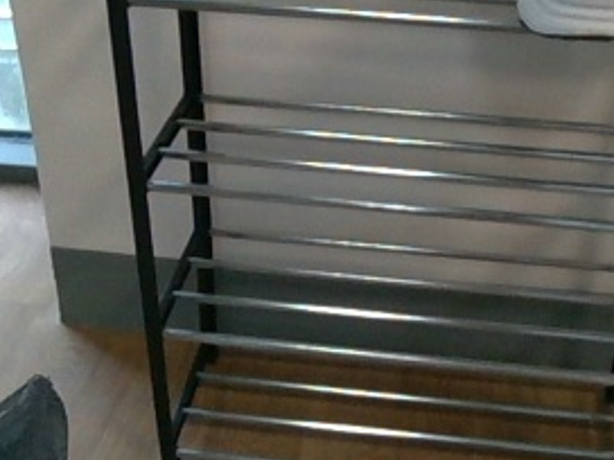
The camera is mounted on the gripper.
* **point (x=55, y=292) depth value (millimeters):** 1200
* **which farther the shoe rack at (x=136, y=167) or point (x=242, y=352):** point (x=242, y=352)
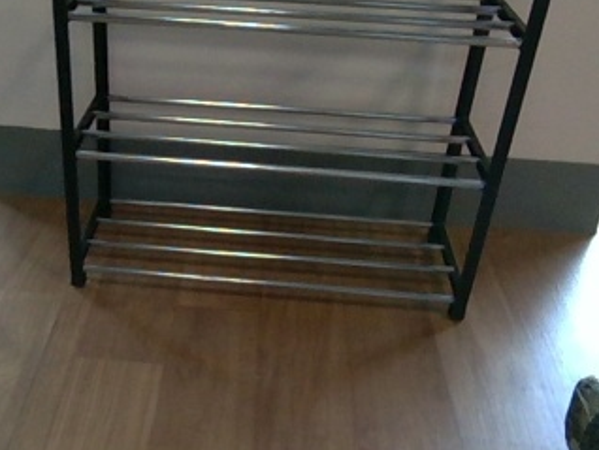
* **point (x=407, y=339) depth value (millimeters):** 912
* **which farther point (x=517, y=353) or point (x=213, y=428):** point (x=517, y=353)
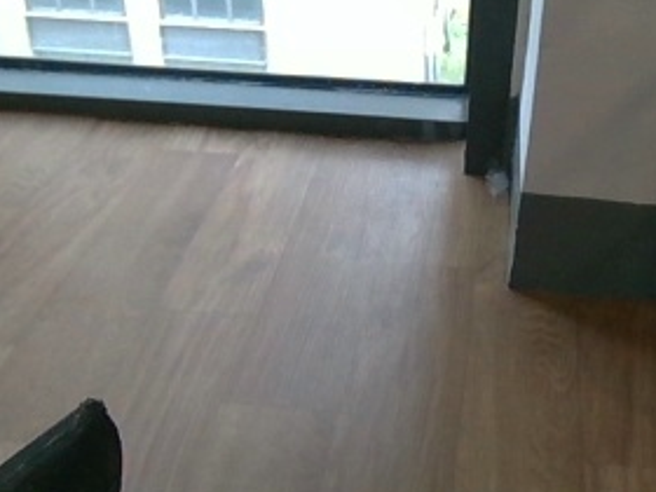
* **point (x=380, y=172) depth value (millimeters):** 1208
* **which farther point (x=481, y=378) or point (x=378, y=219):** point (x=378, y=219)
